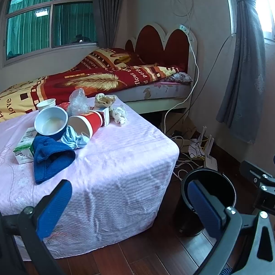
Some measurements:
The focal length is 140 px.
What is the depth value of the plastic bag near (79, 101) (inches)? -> about 13.0 in
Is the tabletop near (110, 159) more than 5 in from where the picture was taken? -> yes
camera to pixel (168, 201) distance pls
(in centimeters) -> about 66.1 cm
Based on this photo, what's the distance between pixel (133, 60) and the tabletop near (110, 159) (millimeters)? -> about 1490 mm
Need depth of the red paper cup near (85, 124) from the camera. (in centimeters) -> about 29.3 cm
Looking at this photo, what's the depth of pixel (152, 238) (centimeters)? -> about 48.4 cm
